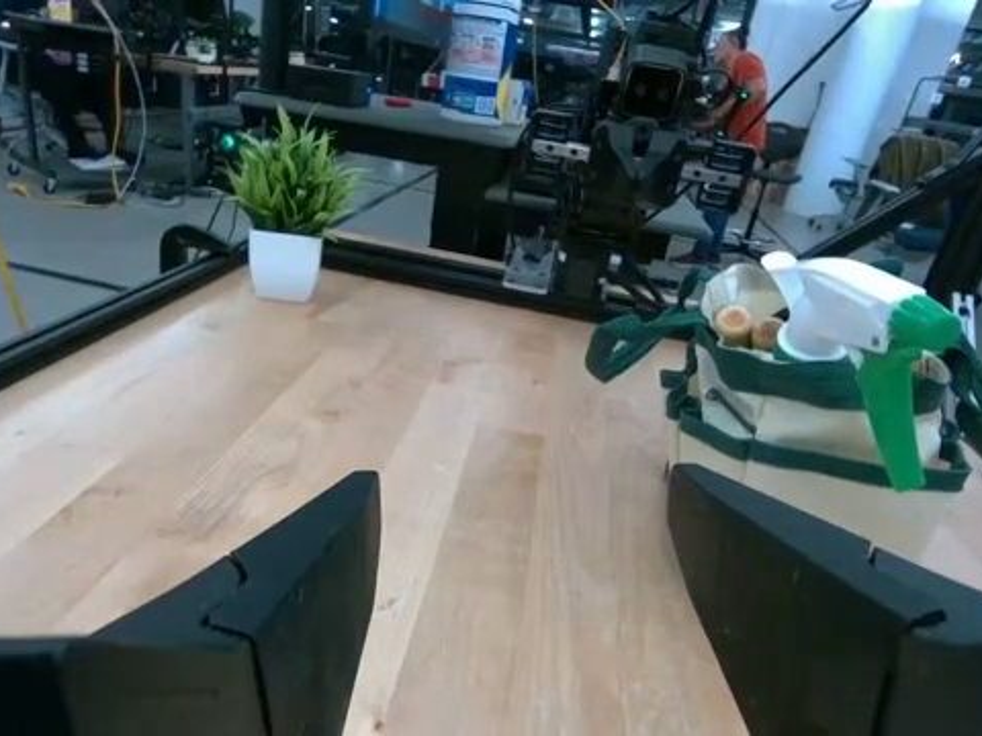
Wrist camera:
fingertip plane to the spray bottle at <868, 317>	12.6 centimeters
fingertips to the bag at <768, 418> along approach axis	16.4 centimeters
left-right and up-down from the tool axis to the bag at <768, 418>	right by 12.3 centimeters, down by 5.9 centimeters
